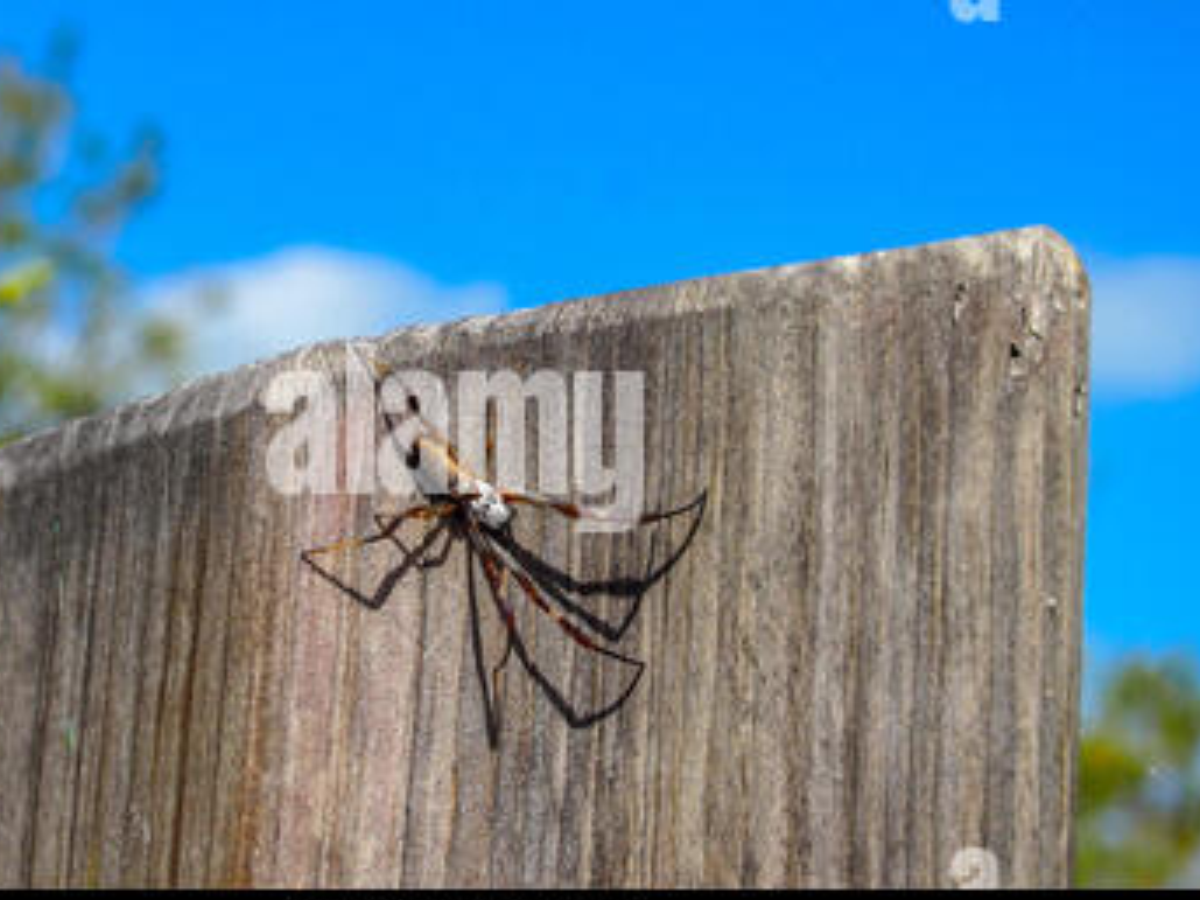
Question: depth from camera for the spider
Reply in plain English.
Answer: Estimated at 32.5 centimeters.

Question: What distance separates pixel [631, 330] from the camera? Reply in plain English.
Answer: It's about 31.2 centimeters away.

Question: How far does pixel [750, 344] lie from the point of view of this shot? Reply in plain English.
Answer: Approximately 30.1 centimeters.

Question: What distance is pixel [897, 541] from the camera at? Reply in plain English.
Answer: 28.6 centimeters, roughly.

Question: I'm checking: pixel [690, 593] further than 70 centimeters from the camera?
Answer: No.

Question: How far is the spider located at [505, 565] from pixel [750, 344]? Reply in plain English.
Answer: About 4.5 centimeters, straight-line.

